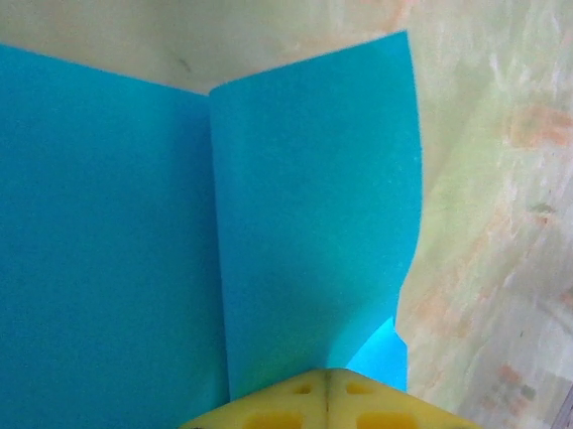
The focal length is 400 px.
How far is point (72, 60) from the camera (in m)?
0.047
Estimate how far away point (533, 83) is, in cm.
17.2
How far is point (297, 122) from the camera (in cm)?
6.7
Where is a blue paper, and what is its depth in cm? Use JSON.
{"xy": [317, 150], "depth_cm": 7.1}
